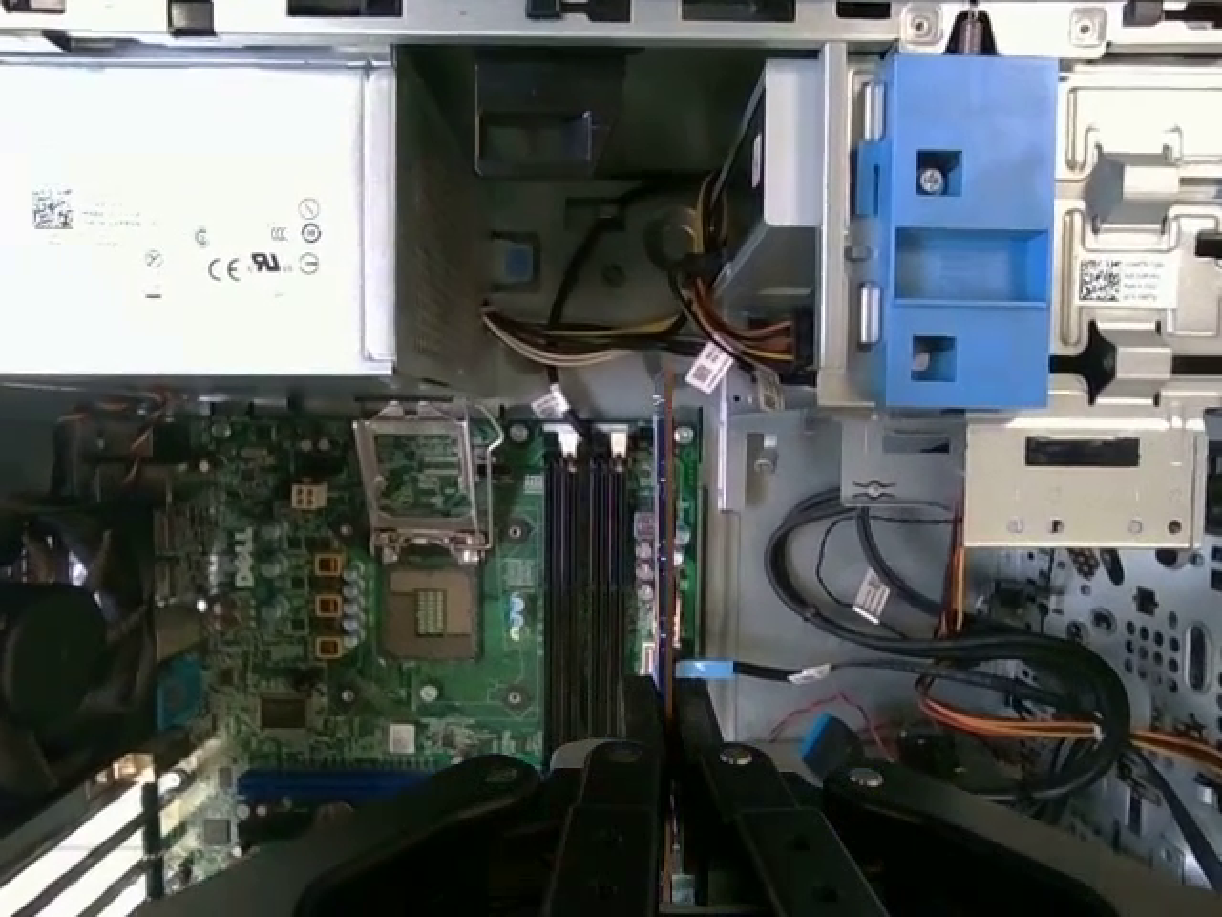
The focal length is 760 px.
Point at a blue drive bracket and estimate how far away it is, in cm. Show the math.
Pixel: (957, 180)
Opposite edges: (950, 407), (957, 55)
Apparent size = √((957 − 950)² + (407 − 55)²) = 352 px
Actual size ≈ 8.2 cm
Depth = focal length × actual size ÷ apparent size = 760 × 8.2 ÷ 352 = 17.7 cm
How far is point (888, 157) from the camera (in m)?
0.177
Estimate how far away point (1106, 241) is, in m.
0.186
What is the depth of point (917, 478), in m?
0.291
